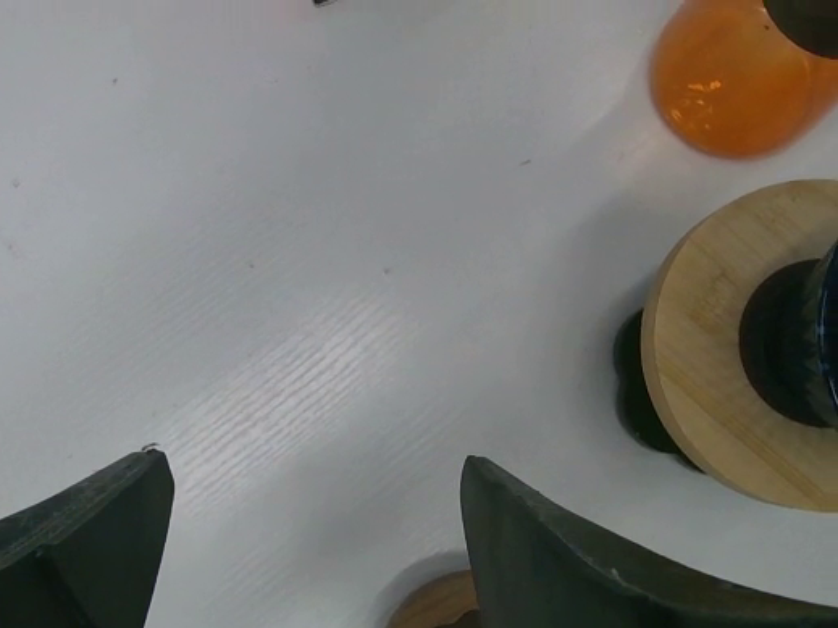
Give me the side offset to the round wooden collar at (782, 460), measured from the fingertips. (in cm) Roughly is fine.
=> right: 16
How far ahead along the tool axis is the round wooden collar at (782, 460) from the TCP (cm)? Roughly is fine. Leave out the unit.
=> 4
